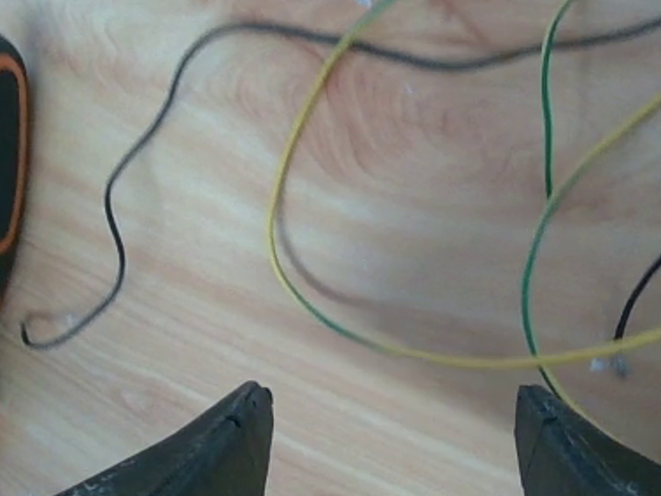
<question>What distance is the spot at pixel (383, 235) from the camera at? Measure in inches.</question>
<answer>It's about 6.9 inches away.</answer>
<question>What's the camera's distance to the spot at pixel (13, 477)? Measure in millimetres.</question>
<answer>The camera is 227 millimetres from the spot at pixel (13, 477).</answer>
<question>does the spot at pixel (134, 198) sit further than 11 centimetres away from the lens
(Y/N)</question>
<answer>Y.</answer>
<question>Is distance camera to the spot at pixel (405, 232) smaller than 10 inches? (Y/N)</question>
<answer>Y.</answer>
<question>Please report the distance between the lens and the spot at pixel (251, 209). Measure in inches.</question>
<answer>Looks like 7.6 inches.</answer>
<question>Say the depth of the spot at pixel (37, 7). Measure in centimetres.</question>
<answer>Its depth is about 24.0 centimetres.</answer>
